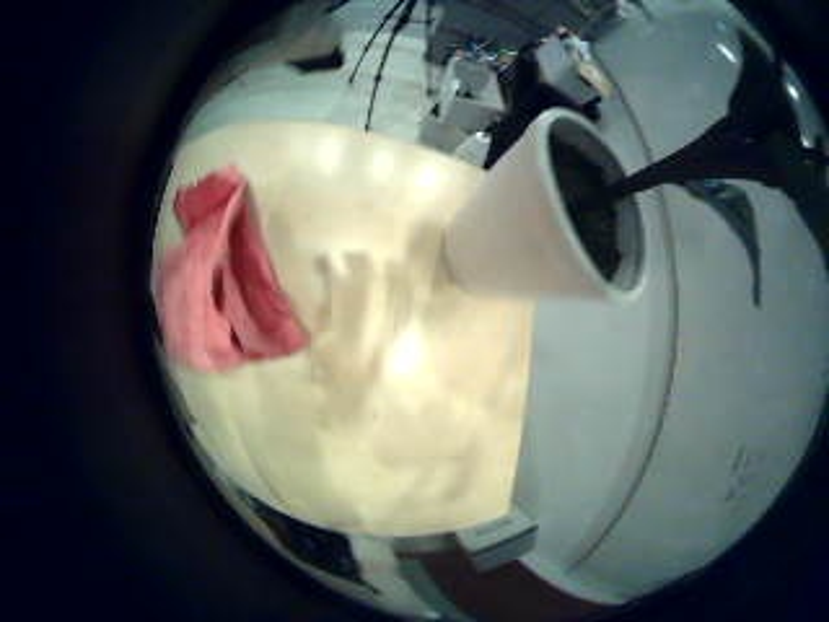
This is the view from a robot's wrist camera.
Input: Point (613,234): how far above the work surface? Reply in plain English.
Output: Its height is 0.173 metres.
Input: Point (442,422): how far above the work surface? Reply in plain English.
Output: Its height is 0.000 metres.
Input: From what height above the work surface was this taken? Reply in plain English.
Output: The camera is at 0.279 metres.
